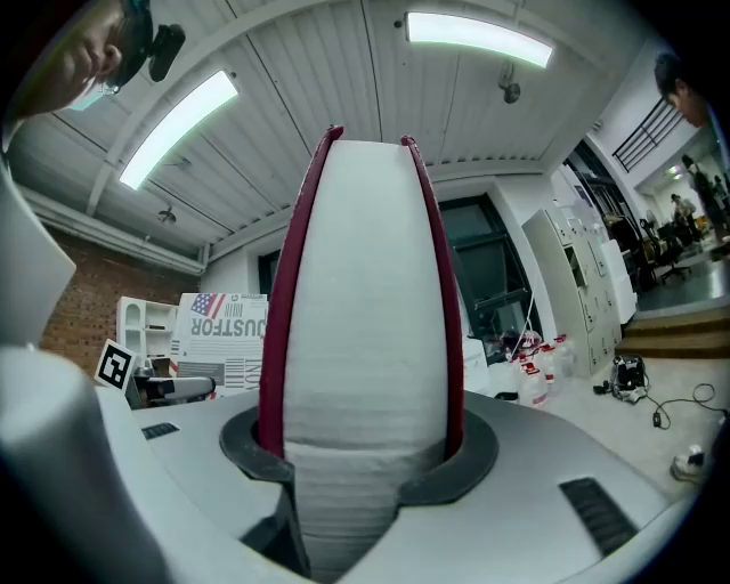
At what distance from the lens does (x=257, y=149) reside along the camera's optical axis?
3.745 ft

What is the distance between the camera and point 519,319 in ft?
6.065

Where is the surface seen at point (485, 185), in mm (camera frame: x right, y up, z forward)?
(1619, 1450, 1800)

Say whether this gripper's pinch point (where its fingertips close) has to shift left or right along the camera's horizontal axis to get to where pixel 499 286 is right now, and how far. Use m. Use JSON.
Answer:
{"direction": "right", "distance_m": 1.823}

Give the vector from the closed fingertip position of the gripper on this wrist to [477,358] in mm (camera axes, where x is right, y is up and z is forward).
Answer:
(928, -474, 1102)

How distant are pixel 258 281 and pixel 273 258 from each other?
0.432 m

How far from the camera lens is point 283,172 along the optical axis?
4.810 feet

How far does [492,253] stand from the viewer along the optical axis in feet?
6.299

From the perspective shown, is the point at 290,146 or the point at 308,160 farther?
the point at 308,160

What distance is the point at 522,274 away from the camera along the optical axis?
169.2cm

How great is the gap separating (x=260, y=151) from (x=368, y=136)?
3.327 feet

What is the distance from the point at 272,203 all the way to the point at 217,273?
1383 mm

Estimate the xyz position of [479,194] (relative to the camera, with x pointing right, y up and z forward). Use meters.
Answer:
(1.629, 1.401, 1.968)

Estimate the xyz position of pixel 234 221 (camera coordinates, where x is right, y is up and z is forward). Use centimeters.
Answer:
(-169.6, 94.5, 185.8)

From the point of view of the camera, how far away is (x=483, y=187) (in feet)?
6.032

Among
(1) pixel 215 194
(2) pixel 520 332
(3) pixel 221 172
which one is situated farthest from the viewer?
(2) pixel 520 332

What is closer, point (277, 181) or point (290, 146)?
point (290, 146)

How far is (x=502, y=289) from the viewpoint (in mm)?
1981

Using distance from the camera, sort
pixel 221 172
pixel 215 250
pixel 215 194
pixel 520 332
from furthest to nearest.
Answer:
pixel 215 250 > pixel 520 332 > pixel 215 194 > pixel 221 172

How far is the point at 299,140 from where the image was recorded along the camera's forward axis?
1.192m

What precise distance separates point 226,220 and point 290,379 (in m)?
2.645

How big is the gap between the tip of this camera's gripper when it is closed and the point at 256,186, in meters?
2.182

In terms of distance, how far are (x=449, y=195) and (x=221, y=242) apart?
3.268 m

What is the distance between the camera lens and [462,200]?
2.057 metres

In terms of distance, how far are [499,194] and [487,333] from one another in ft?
6.182

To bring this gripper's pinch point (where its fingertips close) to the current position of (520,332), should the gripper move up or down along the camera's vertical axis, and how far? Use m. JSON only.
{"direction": "down", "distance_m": 0.464}

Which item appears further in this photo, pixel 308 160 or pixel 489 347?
pixel 489 347
